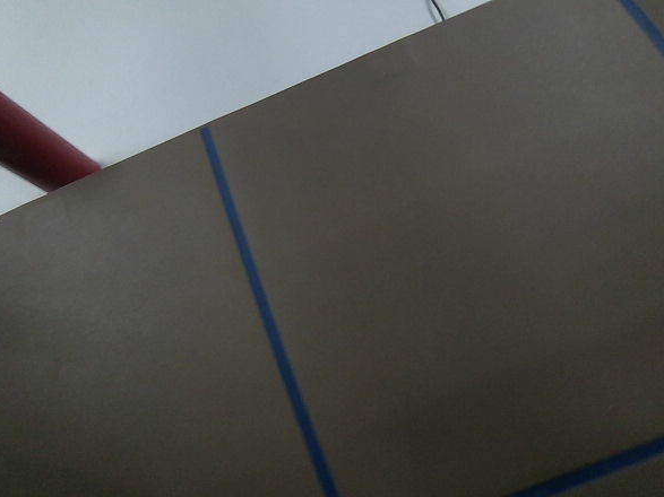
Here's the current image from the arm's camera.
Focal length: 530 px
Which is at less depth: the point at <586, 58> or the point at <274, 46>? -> point at <586, 58>
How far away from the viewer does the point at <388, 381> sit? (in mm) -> 396
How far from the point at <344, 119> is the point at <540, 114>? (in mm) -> 168
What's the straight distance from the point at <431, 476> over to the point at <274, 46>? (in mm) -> 528
